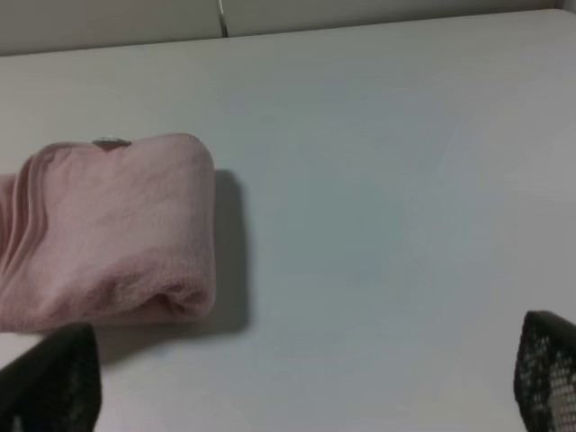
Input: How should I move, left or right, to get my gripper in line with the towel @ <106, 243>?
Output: left
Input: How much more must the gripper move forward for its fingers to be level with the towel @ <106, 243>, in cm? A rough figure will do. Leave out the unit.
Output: 25
